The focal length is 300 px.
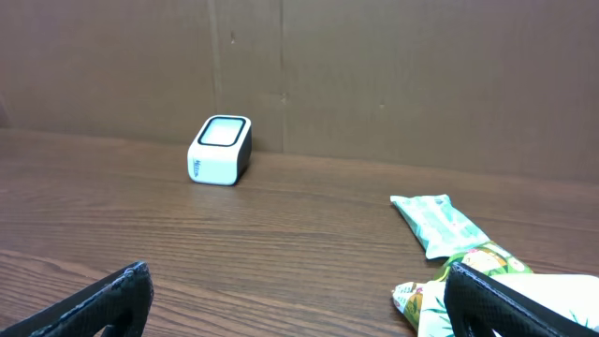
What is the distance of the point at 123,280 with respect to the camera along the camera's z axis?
0.263 feet

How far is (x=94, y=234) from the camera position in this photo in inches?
15.75

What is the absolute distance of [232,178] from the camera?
1.675ft

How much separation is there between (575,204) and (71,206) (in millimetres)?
781

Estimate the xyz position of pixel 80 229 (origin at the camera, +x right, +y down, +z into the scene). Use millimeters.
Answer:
(-293, 85, 408)

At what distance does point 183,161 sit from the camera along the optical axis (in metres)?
0.611

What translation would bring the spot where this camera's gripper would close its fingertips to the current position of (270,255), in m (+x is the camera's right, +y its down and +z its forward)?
(-0.031, 0.072, 0.273)

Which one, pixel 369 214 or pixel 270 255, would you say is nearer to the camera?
pixel 270 255

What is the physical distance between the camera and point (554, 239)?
0.396 meters

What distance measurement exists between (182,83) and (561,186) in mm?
742

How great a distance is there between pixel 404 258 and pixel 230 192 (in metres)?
0.283

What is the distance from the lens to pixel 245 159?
22.29 inches

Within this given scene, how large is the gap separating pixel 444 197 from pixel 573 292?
0.192 m

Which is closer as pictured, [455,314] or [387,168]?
[455,314]

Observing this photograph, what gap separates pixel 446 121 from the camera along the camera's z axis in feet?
1.819

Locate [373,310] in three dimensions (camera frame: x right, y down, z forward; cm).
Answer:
(7.6, 14.0, 29.7)

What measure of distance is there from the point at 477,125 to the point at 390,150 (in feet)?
0.515

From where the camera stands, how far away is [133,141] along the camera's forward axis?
0.708m

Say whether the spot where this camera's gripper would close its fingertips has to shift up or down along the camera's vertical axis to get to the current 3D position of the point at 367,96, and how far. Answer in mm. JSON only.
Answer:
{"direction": "up", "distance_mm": 167}

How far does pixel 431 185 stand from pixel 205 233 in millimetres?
378

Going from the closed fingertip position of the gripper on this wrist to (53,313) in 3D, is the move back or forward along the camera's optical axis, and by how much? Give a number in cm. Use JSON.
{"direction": "back", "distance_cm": 3.2}

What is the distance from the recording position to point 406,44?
520 millimetres

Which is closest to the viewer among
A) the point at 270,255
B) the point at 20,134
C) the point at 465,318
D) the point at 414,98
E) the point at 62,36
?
the point at 465,318

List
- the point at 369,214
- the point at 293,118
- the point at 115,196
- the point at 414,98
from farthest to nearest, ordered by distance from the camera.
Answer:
the point at 293,118 > the point at 414,98 > the point at 115,196 > the point at 369,214

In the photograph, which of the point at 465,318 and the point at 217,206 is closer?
the point at 465,318

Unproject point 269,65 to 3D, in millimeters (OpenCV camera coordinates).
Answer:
(-54, -197, 587)

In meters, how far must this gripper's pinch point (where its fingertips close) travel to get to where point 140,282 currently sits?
0.046
